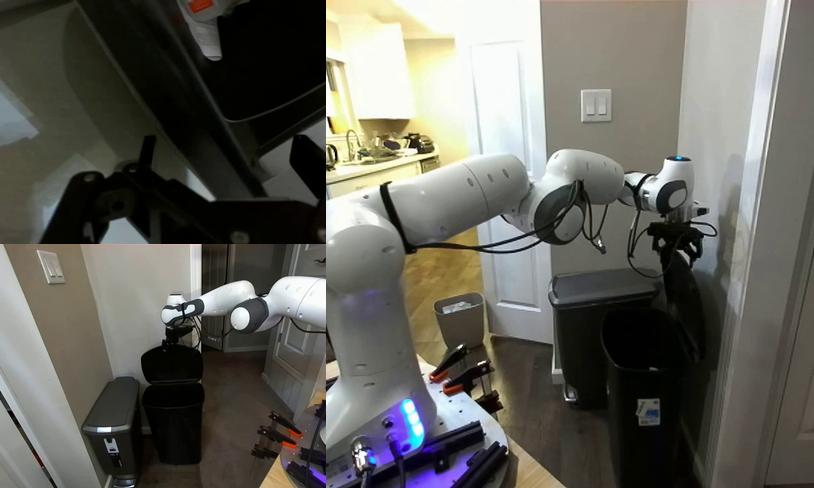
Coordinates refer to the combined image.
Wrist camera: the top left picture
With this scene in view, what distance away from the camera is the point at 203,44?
2.169 ft

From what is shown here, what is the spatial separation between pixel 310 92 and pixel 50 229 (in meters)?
0.436

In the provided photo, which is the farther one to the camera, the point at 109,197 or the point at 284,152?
the point at 284,152

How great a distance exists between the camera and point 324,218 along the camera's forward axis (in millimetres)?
75

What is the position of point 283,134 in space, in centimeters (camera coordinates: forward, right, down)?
(42.1, 21.0, 2.2)

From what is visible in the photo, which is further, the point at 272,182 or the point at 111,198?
the point at 272,182

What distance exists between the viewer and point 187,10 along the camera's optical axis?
0.665 metres

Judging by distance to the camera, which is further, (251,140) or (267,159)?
(251,140)

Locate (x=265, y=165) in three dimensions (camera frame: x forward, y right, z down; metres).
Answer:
(0.430, 0.182, 0.078)

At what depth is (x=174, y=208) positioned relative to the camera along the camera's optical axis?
84mm

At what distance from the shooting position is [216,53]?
26.04 inches

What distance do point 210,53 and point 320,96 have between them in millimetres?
311

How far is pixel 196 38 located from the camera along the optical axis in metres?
0.665

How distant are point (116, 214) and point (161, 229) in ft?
0.086

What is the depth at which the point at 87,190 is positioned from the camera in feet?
0.330

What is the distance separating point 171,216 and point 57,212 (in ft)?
0.131

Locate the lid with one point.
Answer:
(178,98)

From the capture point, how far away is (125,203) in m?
0.116
